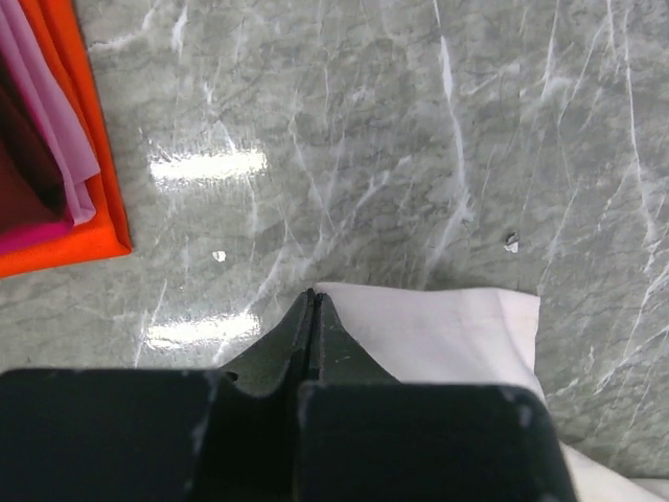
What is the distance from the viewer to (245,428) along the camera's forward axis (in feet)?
0.157

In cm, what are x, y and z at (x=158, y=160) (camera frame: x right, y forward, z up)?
(-9.5, 22.2, 5.1)

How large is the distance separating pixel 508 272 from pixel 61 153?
254 millimetres

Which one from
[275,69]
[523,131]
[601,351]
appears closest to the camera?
[275,69]

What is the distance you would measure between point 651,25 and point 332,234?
0.717ft

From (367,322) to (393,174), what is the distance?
0.091 metres

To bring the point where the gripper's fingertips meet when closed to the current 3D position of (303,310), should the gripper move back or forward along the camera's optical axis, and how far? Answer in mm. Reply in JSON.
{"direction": "back", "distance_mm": 27}

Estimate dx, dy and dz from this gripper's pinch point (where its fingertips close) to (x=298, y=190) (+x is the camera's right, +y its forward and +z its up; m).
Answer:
(-0.014, 0.083, 0.053)

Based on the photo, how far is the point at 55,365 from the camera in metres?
0.240

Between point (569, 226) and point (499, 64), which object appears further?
point (569, 226)

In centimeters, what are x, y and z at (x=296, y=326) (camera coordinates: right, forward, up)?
(-1.0, 10.7, -1.9)

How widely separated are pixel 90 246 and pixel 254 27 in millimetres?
142

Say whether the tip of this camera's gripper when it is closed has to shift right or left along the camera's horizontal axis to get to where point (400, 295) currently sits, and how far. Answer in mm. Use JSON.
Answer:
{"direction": "right", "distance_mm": 48}

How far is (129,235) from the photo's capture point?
22.5cm

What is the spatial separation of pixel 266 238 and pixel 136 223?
72 millimetres

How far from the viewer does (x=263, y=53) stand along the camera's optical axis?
21.6 cm

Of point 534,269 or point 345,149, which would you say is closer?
point 345,149

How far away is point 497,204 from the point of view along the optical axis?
24.6 centimetres

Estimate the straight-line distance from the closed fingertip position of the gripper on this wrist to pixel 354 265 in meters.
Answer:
0.098

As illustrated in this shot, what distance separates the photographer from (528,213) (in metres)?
0.250

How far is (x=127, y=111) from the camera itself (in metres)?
0.215

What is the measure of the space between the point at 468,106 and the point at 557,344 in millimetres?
166

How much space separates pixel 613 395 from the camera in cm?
28.4

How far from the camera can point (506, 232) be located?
0.822 feet

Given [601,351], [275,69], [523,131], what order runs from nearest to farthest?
[275,69]
[523,131]
[601,351]

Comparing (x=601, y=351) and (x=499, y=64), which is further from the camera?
(x=601, y=351)

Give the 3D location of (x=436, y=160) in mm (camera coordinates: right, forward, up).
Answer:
(60, 237, 54)
